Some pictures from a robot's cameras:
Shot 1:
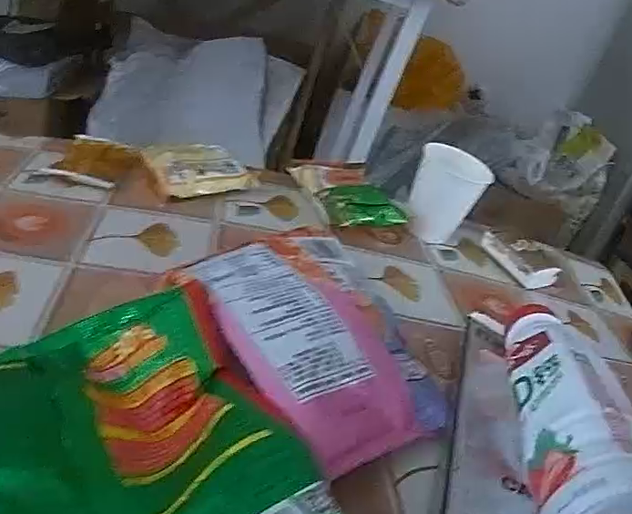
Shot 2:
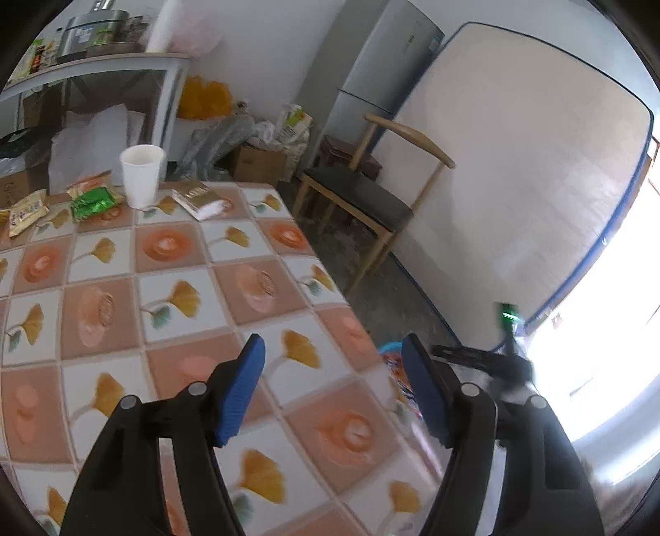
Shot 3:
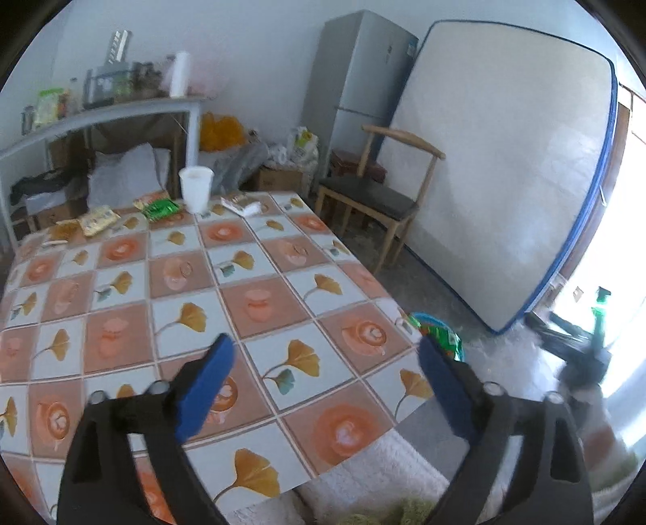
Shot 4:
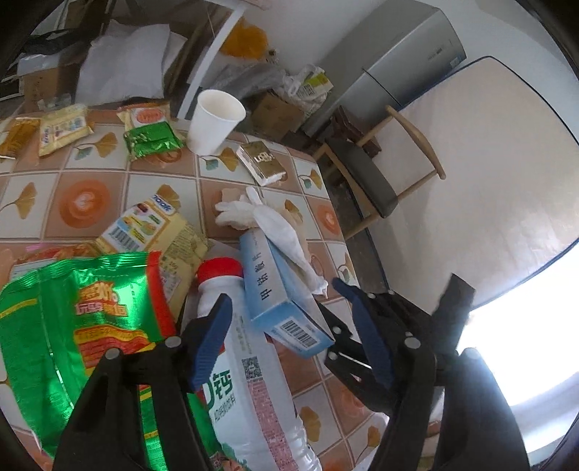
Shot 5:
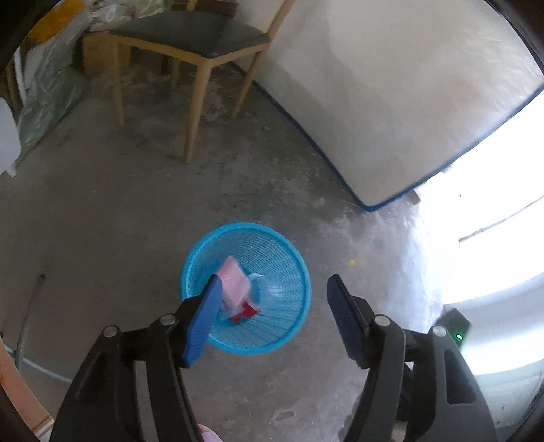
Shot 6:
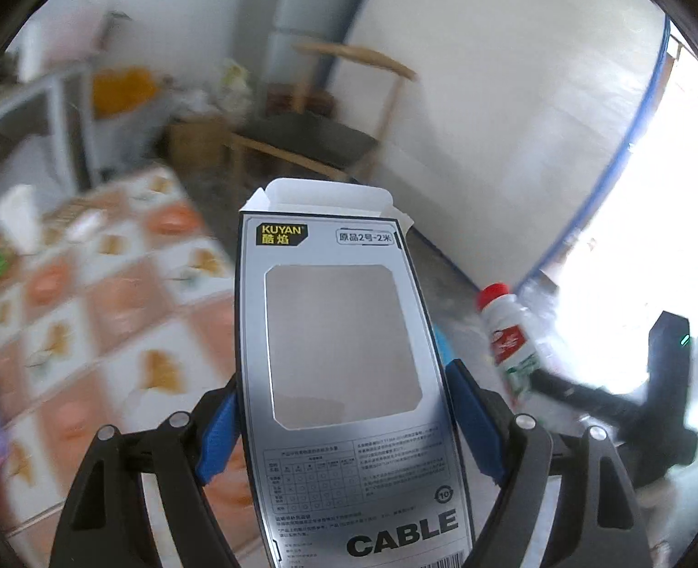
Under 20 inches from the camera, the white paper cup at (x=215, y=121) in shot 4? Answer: Yes
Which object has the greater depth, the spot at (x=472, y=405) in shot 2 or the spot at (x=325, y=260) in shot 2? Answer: The spot at (x=325, y=260) in shot 2
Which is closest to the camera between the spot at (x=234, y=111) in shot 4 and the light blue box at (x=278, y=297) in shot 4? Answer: The light blue box at (x=278, y=297) in shot 4
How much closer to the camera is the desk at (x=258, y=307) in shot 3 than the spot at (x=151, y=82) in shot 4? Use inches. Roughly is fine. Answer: 18 inches
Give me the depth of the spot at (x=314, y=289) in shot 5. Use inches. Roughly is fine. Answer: 26 inches
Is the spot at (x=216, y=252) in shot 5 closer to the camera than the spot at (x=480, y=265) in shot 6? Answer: Yes
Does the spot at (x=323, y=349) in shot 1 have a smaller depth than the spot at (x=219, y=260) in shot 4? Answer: No
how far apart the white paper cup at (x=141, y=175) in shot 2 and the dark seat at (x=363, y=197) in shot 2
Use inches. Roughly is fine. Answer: 29 inches
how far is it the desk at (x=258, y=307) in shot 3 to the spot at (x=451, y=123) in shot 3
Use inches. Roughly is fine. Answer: 60 inches
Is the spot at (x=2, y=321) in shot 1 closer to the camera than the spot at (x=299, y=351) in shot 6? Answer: No
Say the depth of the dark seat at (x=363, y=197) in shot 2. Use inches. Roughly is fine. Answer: 35 inches
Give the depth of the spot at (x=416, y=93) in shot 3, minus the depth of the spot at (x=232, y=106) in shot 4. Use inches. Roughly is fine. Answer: 41 inches
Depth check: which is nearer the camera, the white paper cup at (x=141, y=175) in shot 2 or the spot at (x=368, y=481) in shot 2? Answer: The spot at (x=368, y=481) in shot 2
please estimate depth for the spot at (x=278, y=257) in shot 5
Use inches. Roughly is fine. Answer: 18 inches
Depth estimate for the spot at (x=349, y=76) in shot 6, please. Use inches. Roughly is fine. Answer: 48 inches
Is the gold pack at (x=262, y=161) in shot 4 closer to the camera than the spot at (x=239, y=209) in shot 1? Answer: Yes
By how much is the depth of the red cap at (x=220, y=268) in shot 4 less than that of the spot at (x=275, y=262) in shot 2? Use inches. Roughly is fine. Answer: 7 inches
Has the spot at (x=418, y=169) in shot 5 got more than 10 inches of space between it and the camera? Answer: Yes
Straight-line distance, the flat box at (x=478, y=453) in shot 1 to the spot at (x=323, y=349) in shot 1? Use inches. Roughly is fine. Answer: 4 inches
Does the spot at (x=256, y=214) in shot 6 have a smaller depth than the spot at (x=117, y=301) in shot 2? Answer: Yes
